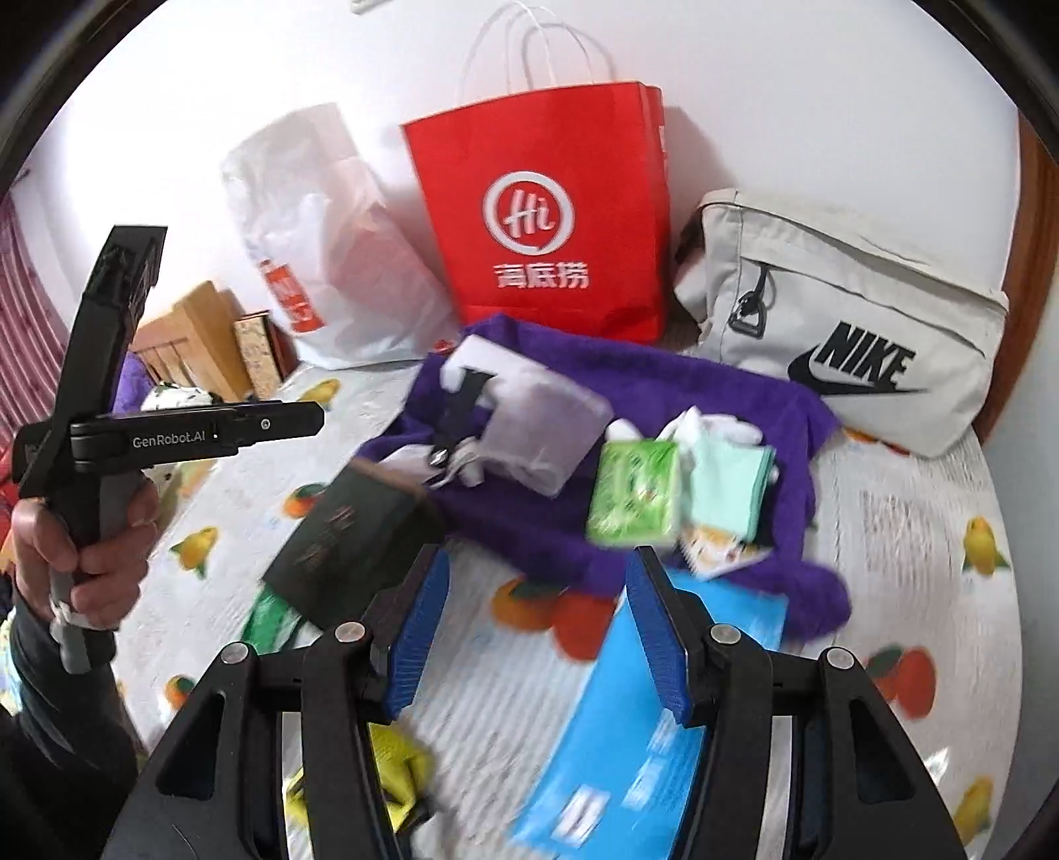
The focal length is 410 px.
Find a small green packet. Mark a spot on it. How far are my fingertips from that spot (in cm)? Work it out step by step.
Where the fingertips would meet: pixel (541, 562), depth ≈ 12.9 cm
Small green packet: pixel (634, 509), depth ≈ 24.7 cm
Ahead = object depth − fingertip depth = 24.7 − 12.9 = 11.8 cm
Right of the fingertips ≈ 5.8 cm
Down from the fingertips ≈ 0.0 cm
Total distance = √(ahead² + right² + down²) = √(11.8² + 5.8² + 0.0²) = 13.1 cm
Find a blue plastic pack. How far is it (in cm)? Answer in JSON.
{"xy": [612, 789], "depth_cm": 12.5}
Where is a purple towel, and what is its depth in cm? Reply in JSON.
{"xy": [648, 386], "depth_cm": 36.3}
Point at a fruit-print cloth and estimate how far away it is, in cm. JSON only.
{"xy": [498, 694], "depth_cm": 21.5}
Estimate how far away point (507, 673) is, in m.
0.224
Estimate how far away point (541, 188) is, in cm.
30.4
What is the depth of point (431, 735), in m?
0.198
